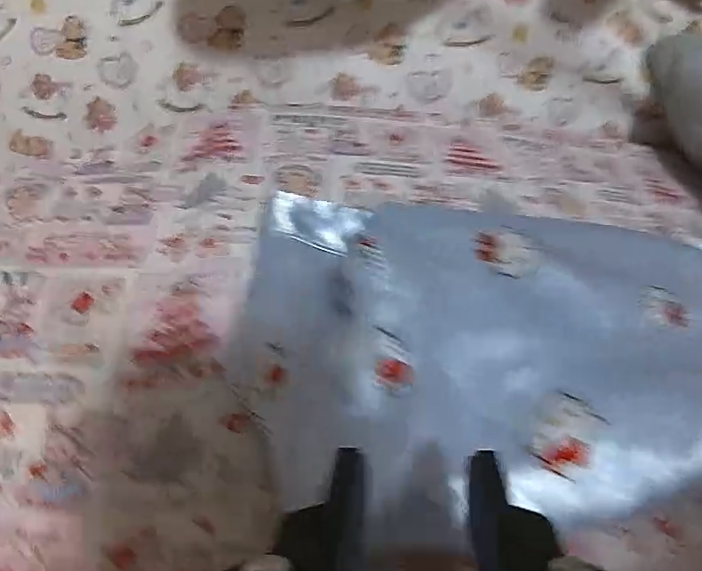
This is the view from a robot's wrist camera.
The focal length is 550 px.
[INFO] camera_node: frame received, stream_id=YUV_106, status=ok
Between the surface at (423, 455) and the pale blue satin pants at pixel (530, 353), what's the distance? (Unit: inches) Format: JSON Answer: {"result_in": 2.4}
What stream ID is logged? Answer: The logged stream ID is YUV_106.
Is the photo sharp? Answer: No, it's rather blurry
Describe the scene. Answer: A shiny piece of fabric with small printed figures lies on a larger cloth covered in pink, red and white patterns, including tree shapes. Two gripper fingers reach in from the bottom edge. Part of a greyish object shows at the upper right.
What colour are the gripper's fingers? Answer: Black
